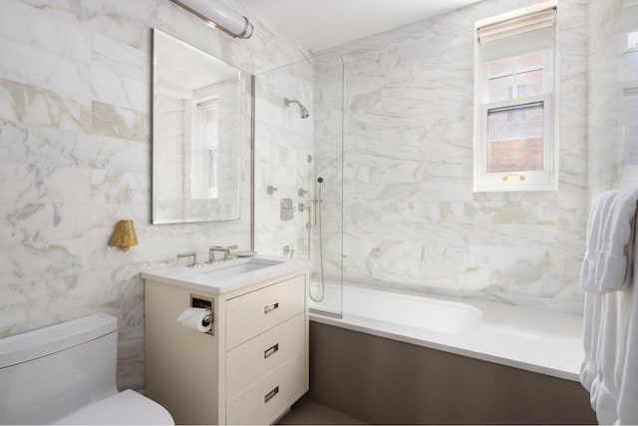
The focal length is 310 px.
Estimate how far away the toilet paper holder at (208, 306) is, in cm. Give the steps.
Endpoints: (201, 296), (206, 333)
Physical size ≈ 16.5 cm
Apparent size = √((206 − 201)² + (333 − 296)²) = 37 px
Distance = focal length × physical size ÷ apparent size = 310 × 16.5 ÷ 37 = 138.2 cm
